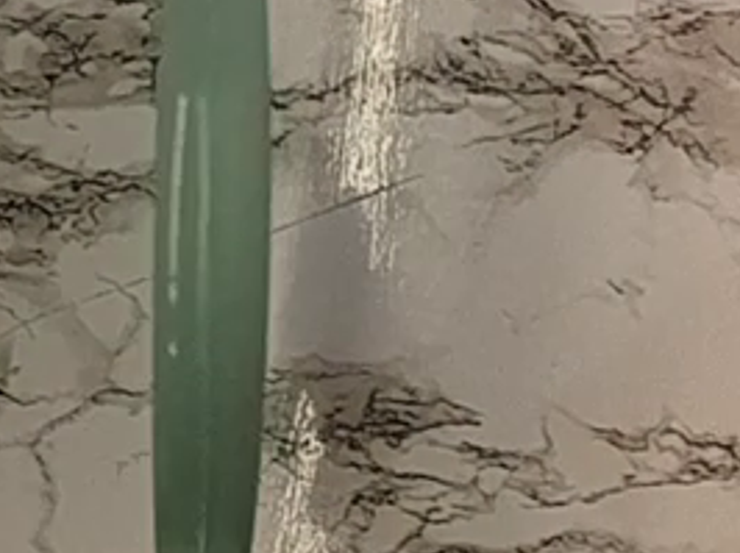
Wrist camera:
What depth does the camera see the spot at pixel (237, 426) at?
0.081 m
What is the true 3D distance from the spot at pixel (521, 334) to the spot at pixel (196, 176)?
0.263 m
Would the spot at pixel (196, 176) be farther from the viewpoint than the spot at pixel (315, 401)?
Nope
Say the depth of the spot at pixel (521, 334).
0.331 m
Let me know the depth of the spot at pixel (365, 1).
0.342 m
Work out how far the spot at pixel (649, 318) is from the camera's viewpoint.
0.330 m
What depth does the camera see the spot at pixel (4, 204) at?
0.339 m
